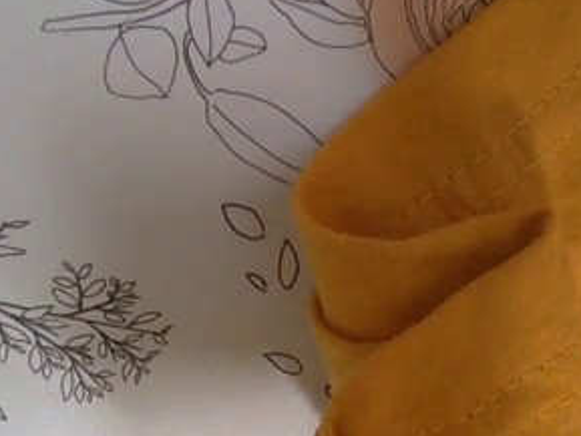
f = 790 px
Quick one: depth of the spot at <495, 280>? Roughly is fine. Approx. 114 millimetres
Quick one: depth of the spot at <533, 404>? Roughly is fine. Approx. 121 millimetres
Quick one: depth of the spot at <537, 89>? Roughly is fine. Approx. 107 millimetres
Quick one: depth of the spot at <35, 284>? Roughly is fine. Approx. 99 millimetres
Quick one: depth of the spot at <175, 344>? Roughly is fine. Approx. 105 millimetres
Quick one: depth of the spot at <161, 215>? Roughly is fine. Approx. 101 millimetres
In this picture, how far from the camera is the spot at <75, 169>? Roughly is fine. Approx. 97 millimetres
